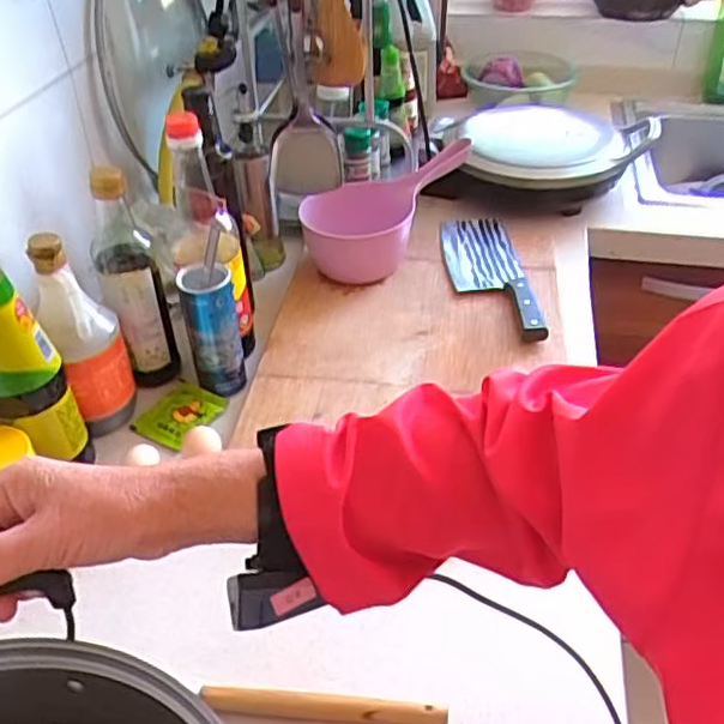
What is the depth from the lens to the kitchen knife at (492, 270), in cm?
89.2
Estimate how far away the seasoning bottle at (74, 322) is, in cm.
71.4
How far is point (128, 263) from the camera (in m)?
0.72
